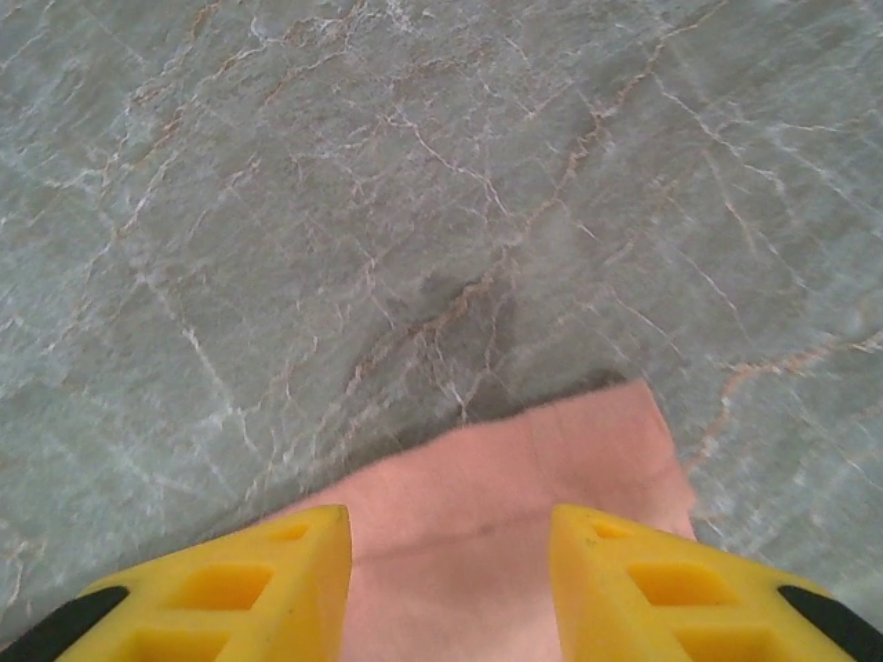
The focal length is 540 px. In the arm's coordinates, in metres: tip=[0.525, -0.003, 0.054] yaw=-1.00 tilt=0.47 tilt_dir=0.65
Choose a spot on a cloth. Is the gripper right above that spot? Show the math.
Cloth: at (449, 516)
Where the gripper would land: (454, 480)
Gap right in the image ≈ -0.001 m
Gap up in the image ≈ -0.009 m
Image right, in the arm's axes = (cos(yaw), sin(yaw)) = (cos(-1.00), sin(-1.00)) = (0.540, -0.841)
Image up, in the arm's axes = (-sin(yaw), cos(yaw)) = (0.841, 0.540)
Move = gap right · image right + gap up · image up = -0.001 · (0.540, -0.841) + (-0.009) · (0.841, 0.540) = (-0.008, -0.004) m
Target = tip + move = (0.525, -0.003) + (-0.008, -0.004) = (0.517, -0.007) m
Distance to move = √((-0.008)² + (-0.004)²) = 0.009 m
Lined up (within 0.02 m)? 0.009 < 0.02, so yes
